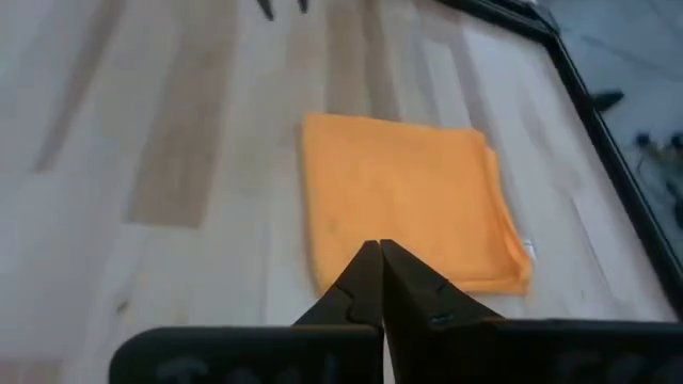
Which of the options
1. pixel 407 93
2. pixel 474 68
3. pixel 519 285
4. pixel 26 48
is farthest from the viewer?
pixel 474 68

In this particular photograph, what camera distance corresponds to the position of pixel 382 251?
9.5cm

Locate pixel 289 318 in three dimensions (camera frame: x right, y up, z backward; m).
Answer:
(-0.033, -0.078, -0.216)

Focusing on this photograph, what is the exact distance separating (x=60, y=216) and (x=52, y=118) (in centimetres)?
7.0

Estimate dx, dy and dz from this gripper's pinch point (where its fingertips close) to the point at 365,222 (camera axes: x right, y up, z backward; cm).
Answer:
(0.7, -0.4, -15.9)

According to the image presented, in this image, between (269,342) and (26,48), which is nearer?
(269,342)

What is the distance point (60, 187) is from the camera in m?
0.20

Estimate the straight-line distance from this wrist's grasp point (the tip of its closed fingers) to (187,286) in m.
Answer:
0.14

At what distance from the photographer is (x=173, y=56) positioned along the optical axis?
0.28m

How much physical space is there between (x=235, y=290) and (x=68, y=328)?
0.08 meters

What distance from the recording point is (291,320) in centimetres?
21.6

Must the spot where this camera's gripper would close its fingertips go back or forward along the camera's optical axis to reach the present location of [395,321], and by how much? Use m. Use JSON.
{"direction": "back", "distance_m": 0.029}

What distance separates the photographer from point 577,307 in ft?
1.04

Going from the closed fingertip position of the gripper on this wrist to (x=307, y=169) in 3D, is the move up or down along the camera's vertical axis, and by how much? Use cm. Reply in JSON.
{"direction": "up", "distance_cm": 3.8}

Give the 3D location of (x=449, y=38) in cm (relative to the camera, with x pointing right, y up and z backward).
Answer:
(14.7, 21.2, -47.1)

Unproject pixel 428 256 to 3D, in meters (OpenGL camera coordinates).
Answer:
(0.069, -0.050, -0.276)

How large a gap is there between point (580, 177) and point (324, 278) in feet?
1.23

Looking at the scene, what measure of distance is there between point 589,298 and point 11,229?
1.473 ft

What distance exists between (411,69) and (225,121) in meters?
0.23

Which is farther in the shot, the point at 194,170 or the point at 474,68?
the point at 474,68

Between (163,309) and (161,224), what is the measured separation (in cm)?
5.2

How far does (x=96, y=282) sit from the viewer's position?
0.19 m

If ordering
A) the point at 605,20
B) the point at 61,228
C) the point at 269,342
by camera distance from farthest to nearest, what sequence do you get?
the point at 605,20
the point at 61,228
the point at 269,342

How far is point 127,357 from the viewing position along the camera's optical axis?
0.115ft

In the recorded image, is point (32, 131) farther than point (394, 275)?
Yes

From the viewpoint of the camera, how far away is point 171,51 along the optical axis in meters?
0.28

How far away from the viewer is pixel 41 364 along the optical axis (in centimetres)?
16.3
